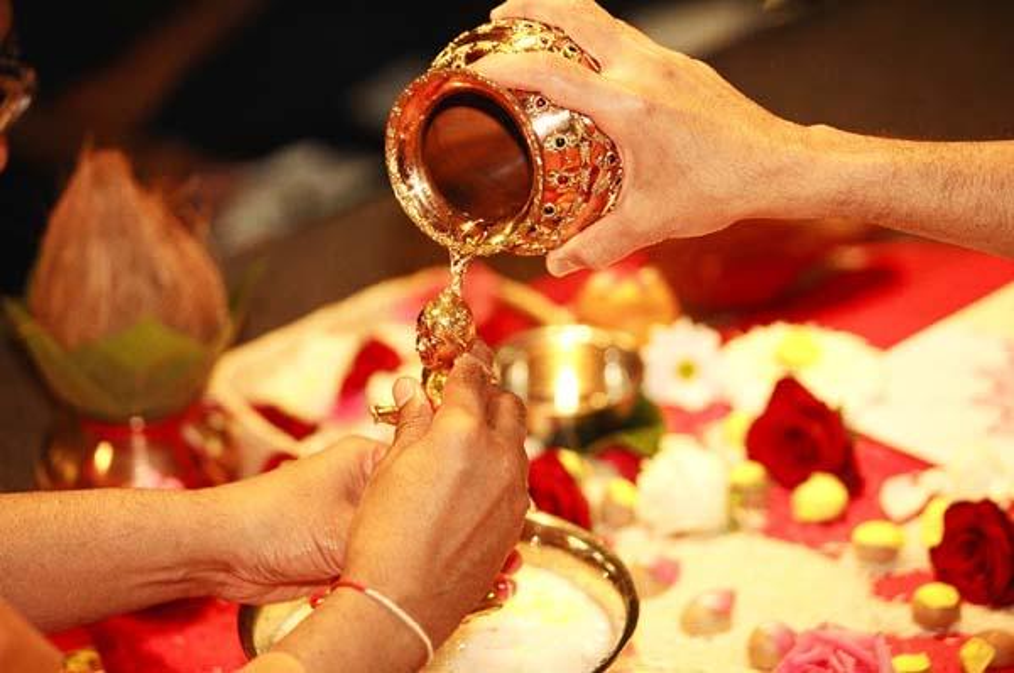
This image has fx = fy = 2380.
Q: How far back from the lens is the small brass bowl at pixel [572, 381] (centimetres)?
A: ~142.1 cm
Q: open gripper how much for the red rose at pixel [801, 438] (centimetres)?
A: ~6.9 cm
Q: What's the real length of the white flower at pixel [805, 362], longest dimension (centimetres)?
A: ~9.6 cm
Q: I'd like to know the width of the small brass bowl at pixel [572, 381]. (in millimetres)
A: ~86 mm
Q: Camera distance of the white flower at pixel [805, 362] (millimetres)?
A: ~1448 mm
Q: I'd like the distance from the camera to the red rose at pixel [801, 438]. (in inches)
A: ~53.0 in
